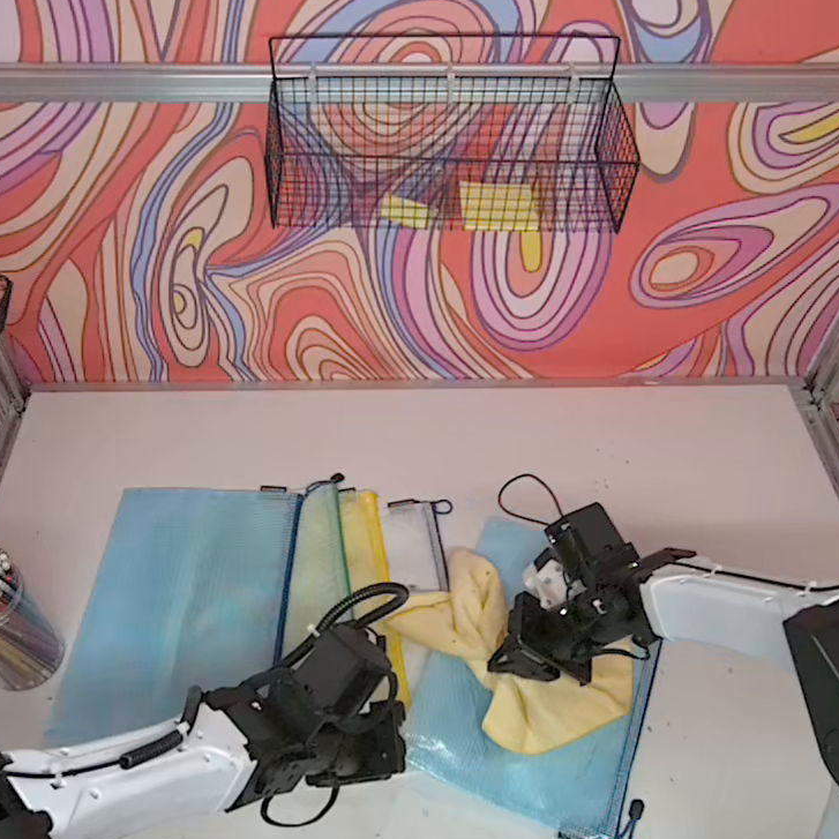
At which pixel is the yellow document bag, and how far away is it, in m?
(364, 539), 1.052 m
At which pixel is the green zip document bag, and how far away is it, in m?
(319, 578), 1.012 m
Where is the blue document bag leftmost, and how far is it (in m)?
(184, 596), 1.013 m
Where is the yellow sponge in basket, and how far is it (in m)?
(503, 199), 0.930 m
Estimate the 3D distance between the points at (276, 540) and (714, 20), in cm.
75.6
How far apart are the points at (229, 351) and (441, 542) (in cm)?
42.9
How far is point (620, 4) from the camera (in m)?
0.883
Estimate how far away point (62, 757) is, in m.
0.502
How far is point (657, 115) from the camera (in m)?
0.979
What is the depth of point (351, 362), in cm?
124.4
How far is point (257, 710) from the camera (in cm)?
64.5
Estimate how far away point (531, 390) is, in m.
1.268
